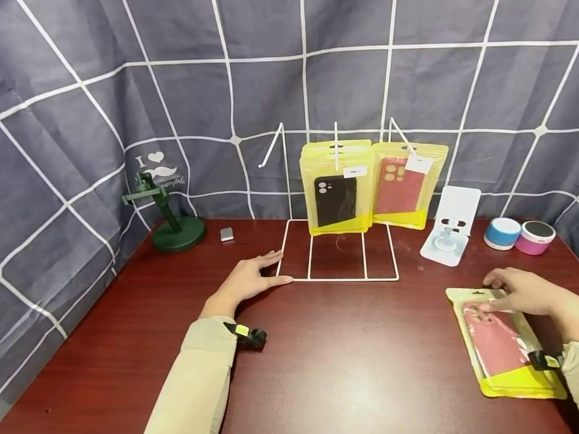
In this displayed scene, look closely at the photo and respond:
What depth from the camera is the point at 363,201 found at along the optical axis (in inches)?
21.59

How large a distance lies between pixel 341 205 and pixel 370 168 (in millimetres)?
98

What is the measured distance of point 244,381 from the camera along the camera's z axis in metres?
0.485

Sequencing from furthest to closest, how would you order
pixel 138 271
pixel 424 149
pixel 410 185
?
pixel 138 271 → pixel 410 185 → pixel 424 149

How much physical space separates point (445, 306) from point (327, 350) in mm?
237

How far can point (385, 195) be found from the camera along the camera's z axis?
0.559 meters

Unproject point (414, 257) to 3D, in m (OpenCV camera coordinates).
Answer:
(0.279, 0.101, 0.642)

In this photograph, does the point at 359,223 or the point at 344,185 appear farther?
the point at 359,223

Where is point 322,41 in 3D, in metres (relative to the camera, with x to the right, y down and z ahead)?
(0.059, -0.340, 0.518)

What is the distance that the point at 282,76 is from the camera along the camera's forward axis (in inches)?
22.07

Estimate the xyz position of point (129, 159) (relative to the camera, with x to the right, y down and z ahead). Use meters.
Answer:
(-0.356, -0.143, 0.715)

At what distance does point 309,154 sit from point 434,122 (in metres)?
0.284

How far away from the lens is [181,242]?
2.480 ft

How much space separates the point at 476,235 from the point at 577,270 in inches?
7.76

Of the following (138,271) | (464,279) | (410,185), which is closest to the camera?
(410,185)

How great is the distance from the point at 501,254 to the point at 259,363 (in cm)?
55.4

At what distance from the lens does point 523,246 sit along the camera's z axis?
23.58 inches

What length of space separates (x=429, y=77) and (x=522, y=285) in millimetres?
431

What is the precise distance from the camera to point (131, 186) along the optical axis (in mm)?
726

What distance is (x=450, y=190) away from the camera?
0.580m

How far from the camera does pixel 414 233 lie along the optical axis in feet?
2.293

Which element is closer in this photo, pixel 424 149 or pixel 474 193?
pixel 424 149

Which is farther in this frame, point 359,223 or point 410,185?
point 359,223
